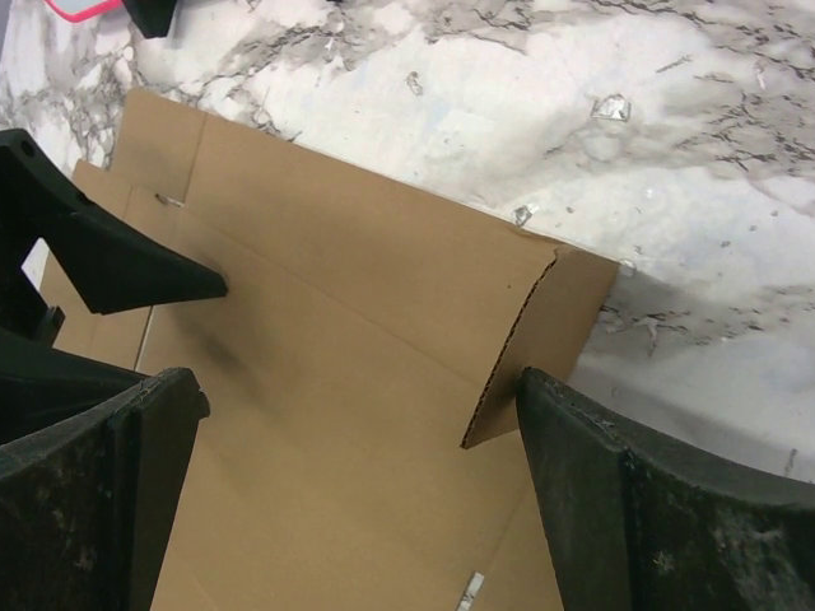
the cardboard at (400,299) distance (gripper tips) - 84 mm
